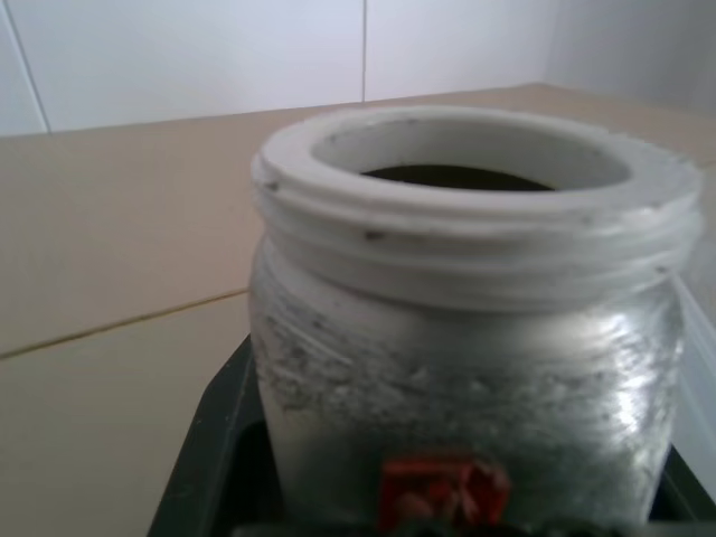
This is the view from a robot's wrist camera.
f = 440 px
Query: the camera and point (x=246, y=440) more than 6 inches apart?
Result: no
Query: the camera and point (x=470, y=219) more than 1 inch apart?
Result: yes
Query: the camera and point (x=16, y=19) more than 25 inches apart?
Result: no
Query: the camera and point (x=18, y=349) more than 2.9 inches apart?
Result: yes
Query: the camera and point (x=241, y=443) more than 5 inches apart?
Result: no
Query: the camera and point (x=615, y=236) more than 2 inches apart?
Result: yes
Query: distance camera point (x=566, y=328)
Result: roughly 2.4 inches
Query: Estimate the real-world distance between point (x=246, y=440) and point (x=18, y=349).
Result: roughly 6.9 inches
